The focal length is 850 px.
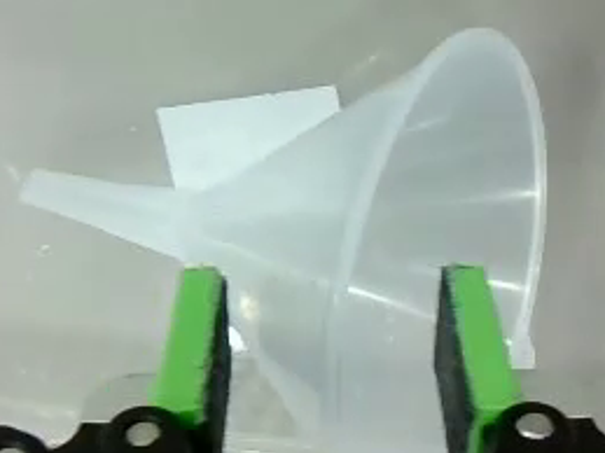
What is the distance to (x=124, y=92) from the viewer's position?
0.229 m

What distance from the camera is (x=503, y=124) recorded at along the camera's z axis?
19.2cm

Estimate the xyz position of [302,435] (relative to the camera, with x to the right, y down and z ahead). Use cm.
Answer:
(0.0, 6.5, 25.6)

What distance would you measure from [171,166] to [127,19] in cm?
4.3

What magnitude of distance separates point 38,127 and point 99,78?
0.089ft

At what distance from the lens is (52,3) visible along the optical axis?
225mm

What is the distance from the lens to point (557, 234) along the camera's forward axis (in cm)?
21.3

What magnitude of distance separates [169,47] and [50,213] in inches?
2.68

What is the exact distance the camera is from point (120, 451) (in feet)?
0.339

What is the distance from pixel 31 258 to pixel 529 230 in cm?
15.2

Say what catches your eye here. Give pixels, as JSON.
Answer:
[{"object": "funnel", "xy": [414, 211]}]

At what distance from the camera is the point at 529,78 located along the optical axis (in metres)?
0.197

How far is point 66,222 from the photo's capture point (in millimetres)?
251

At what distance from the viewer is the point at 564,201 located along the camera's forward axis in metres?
0.209

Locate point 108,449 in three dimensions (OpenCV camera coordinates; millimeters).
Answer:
(-25, 29, 104)
